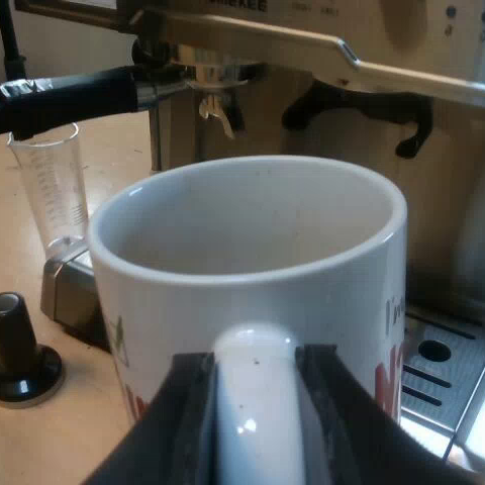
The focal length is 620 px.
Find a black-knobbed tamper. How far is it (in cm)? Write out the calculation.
Location: (16, 348)
Edges: (23, 296), (24, 405)
Size in the image = √((24 − 23)² + (405 − 296)²) = 109 px
Actual size ≈ 7.3 cm
Distance from the camera = focal length × actual size ÷ size in the image = 620 × 7.3 ÷ 109 = 41.5 cm
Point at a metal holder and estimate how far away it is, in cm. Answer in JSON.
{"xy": [209, 76], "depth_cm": 35.0}
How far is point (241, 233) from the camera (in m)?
0.20
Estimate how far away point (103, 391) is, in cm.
41.3
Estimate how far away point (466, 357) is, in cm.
36.4
